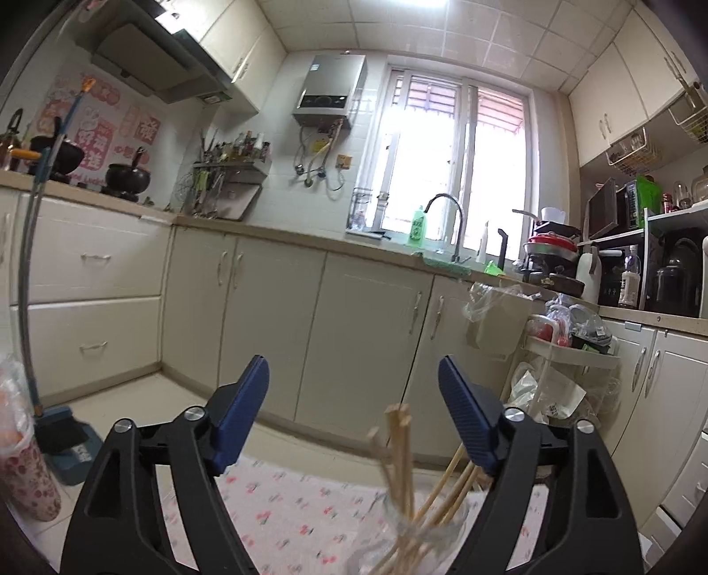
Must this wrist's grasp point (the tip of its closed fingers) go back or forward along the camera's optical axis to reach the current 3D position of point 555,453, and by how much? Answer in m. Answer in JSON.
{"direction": "back", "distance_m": 0.073}

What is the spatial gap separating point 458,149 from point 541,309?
1.236 m

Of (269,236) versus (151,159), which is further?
(151,159)

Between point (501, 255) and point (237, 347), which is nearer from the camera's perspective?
point (237, 347)

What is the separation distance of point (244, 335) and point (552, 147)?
213.8cm

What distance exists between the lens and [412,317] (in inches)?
35.46

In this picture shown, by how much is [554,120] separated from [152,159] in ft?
9.000

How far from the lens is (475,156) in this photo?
1.519m

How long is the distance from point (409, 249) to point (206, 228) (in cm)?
103.2

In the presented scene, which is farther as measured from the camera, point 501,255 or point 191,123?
point 191,123

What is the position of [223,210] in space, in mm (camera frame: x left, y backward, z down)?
(770, -1459, -461)

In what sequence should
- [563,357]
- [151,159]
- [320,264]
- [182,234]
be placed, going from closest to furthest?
[563,357] < [320,264] < [182,234] < [151,159]

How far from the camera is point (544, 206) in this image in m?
1.336

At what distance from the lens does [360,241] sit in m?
1.496

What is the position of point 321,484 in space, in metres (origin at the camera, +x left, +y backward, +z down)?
(0.040, -0.277, 0.249)

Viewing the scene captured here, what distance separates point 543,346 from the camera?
63.3 cm

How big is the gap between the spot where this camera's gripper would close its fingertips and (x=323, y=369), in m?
0.871

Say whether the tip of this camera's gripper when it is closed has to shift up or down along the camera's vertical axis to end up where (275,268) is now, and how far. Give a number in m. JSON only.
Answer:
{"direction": "up", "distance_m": 0.104}

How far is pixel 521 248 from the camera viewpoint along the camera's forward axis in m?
1.461

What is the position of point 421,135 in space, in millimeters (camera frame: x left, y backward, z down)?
(-464, -1576, -1015)

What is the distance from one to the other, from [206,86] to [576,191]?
2302 mm

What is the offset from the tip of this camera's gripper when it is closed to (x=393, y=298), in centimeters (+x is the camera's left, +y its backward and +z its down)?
(-13.7, -77.9, 0.2)

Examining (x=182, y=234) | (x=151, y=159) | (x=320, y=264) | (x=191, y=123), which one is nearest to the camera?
(x=320, y=264)

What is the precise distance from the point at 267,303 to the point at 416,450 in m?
0.813

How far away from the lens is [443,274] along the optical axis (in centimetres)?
88.0

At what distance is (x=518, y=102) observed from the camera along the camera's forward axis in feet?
4.705

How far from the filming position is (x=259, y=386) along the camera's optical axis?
0.104m
